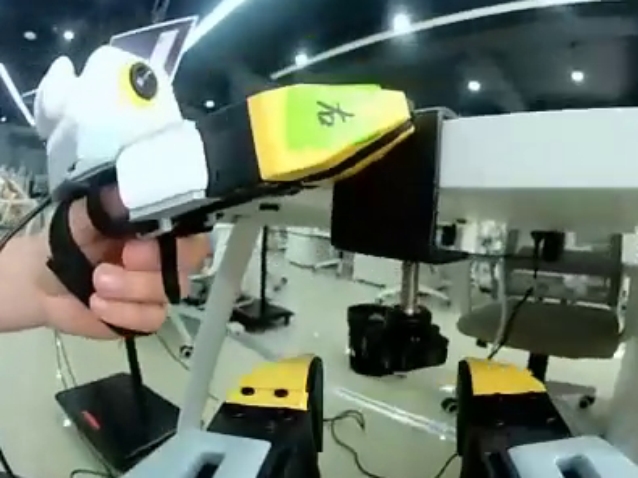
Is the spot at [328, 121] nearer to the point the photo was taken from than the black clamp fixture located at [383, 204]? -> Yes
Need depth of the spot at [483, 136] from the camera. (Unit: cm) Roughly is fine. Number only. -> 10
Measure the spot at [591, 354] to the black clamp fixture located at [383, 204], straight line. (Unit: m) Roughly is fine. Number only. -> 0.90
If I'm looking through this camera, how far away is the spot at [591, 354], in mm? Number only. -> 643
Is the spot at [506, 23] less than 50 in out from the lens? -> No
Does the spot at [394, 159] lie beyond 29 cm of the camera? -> No
